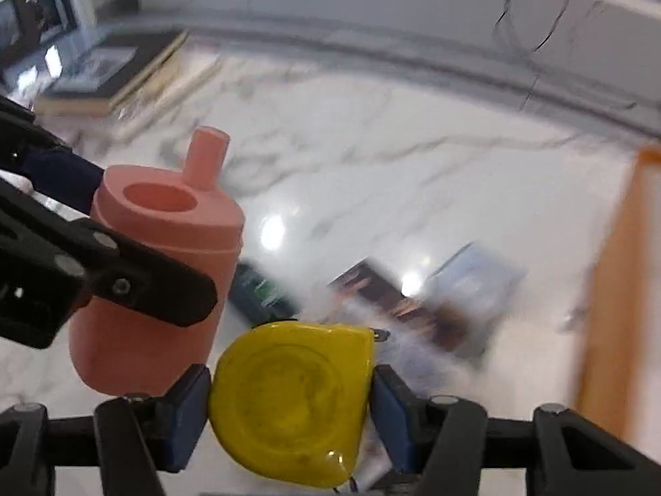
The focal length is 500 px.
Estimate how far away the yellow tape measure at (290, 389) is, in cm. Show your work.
True size ~ 4.5 cm
Endpoints: (279, 480), (299, 321)
Size in the image = sqrt((299 - 279)**2 + (480 - 321)**2) = 160 px
Distance = focal length * true size / size in the image = 500 * 4.5 / 160 = 14.1 cm
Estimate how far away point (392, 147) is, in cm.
48.0
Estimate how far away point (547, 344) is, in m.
0.271
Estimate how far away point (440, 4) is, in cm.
148.7
